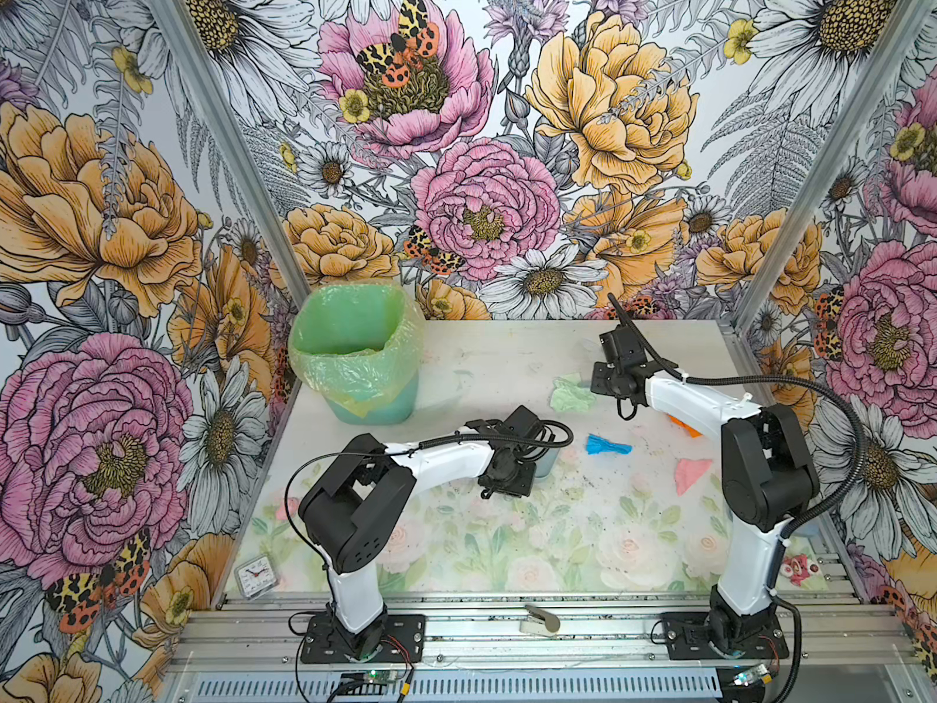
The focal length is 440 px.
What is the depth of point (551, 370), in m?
1.112
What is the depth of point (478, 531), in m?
0.871
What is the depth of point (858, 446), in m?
0.496
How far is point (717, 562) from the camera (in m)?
0.846
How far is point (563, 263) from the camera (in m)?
1.122
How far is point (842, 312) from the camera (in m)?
0.911
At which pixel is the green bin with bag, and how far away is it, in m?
(352, 343), 1.060 m
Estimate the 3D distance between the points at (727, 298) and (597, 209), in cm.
48.5
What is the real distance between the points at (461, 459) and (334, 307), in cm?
52.8
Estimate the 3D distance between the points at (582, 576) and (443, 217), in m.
0.809
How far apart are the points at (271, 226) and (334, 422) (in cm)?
45.9
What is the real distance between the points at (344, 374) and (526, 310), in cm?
57.9
